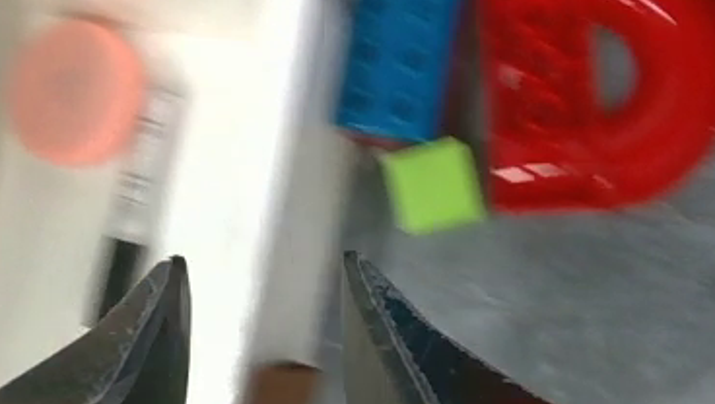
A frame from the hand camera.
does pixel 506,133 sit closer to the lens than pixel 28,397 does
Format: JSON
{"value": false}
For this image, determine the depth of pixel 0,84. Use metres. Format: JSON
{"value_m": 0.284}
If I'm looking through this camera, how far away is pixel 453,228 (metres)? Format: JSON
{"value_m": 0.295}
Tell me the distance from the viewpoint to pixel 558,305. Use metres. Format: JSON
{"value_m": 0.285}
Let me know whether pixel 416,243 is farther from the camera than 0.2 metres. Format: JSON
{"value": true}
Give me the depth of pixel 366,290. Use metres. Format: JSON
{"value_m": 0.126}
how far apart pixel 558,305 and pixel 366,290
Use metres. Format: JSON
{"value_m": 0.173}
